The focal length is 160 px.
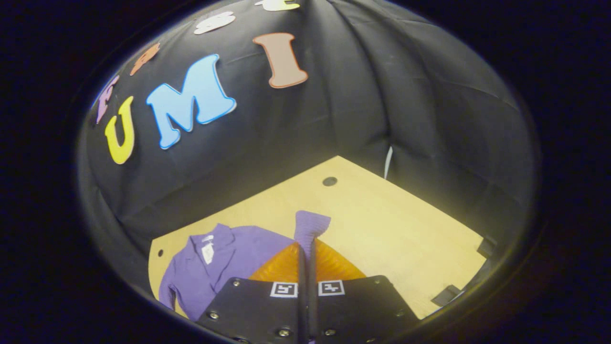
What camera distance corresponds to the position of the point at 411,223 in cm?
29.3

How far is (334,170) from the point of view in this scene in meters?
0.581

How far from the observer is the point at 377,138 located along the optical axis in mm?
616

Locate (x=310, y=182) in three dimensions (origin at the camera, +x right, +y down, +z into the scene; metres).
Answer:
(0.016, 0.026, 0.557)

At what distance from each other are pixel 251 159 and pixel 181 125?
0.306m

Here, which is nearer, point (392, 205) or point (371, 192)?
point (392, 205)

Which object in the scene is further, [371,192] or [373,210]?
[371,192]

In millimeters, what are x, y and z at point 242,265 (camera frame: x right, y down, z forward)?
(-160, 253, 298)

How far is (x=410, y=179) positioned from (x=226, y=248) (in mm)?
794

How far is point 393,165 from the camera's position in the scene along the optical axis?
2.208 feet

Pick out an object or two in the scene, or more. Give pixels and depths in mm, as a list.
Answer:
- black cloth wall (382,95): 506 mm
- table (391,224): 313 mm

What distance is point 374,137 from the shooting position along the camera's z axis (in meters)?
0.613

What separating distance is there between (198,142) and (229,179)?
19.6 cm

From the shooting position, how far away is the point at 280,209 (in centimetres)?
46.9

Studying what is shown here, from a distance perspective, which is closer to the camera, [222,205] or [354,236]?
[354,236]

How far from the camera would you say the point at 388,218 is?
1.093 ft

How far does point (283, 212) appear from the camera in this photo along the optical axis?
45.3cm

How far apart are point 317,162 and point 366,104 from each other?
1.157 feet
